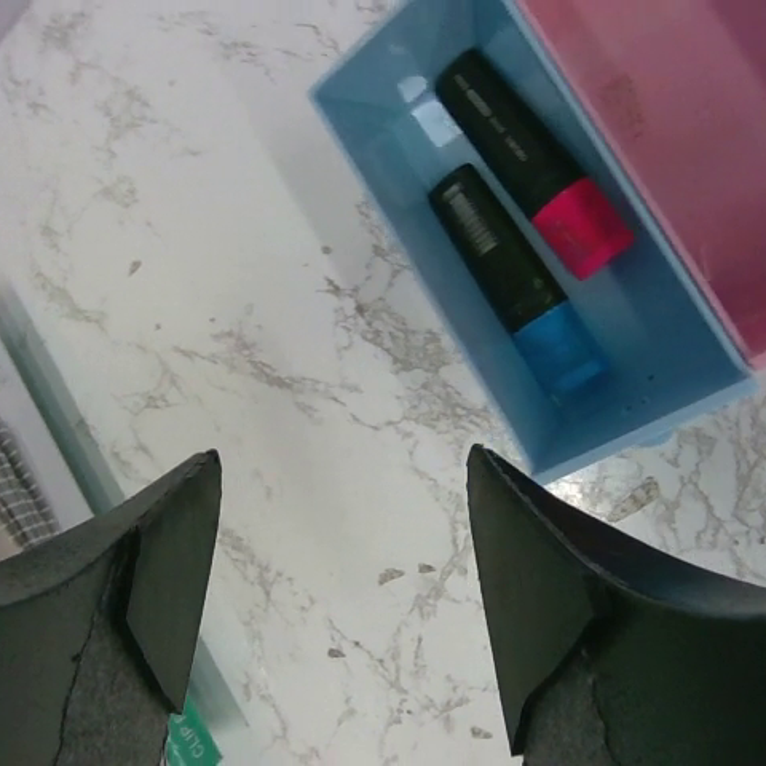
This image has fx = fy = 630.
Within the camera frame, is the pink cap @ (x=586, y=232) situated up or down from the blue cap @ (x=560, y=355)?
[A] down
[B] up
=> [B] up
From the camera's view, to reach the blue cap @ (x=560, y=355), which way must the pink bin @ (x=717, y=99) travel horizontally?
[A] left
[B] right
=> [A] left
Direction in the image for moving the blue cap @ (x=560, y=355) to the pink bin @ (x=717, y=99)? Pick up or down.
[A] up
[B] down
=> [A] up
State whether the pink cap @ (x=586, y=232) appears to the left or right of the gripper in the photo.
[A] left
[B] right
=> [B] right
